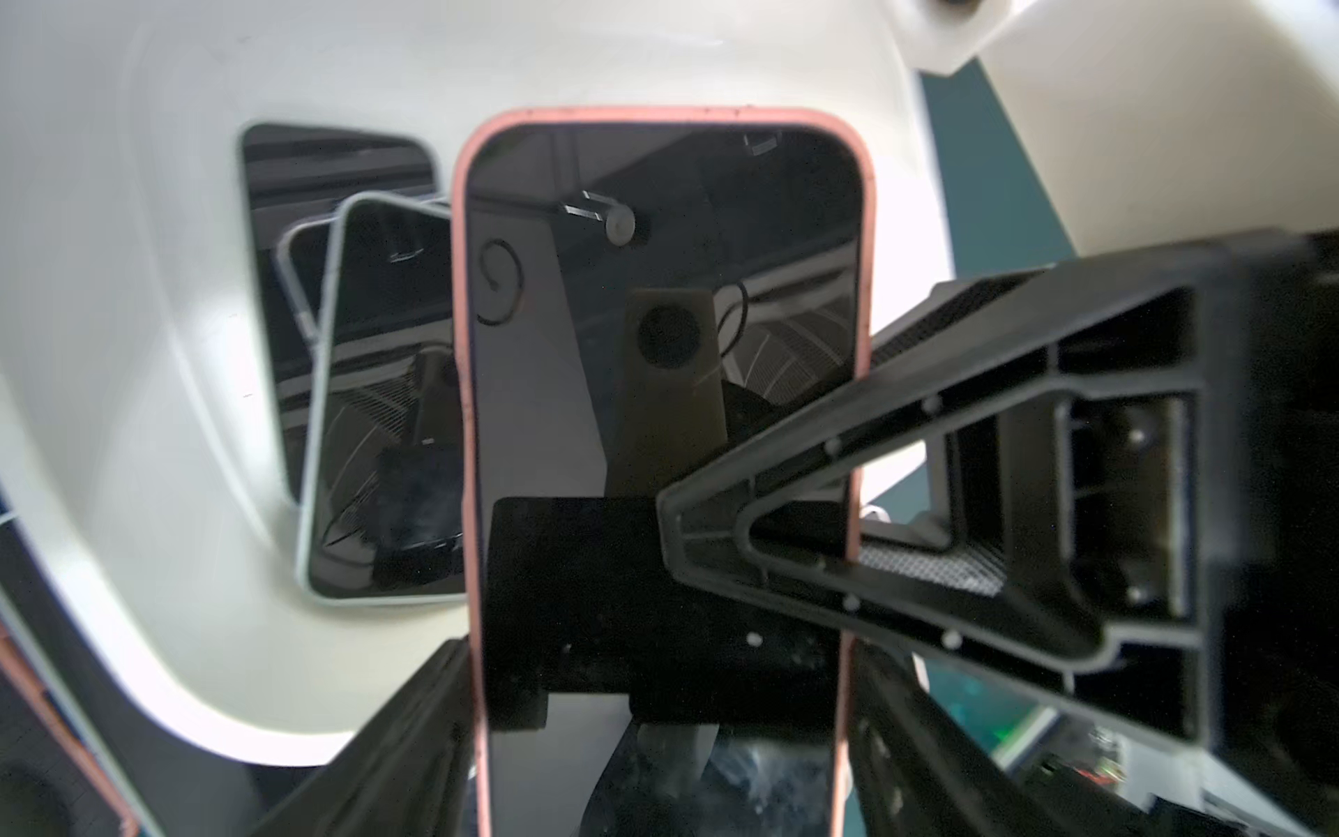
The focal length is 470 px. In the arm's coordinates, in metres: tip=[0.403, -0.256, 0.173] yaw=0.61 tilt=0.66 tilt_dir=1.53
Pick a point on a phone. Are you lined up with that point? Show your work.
Phone: at (383, 469)
Spot straight below the gripper: (663, 670)
Error right in the picture: about -0.062 m
Error up in the picture: about 0.032 m
Picture right, in the arm's axes = (cos(yaw), sin(yaw)) = (cos(0.61), sin(0.61)) = (0.820, 0.573)
Picture up, in the arm's axes = (-sin(yaw), cos(yaw)) = (-0.573, 0.820)
Move = error right * picture right + error up * picture up = -0.062 * (0.820, 0.573) + 0.032 * (-0.573, 0.820) = (-0.069, -0.009) m
Target = tip + move = (0.403, -0.256) + (-0.069, -0.009) = (0.334, -0.265) m
Length of the move = sqrt((-0.069)^2 + (-0.009)^2) = 0.070 m
Lined up (within 0.02 m)? 0.070 >= 0.02, so no
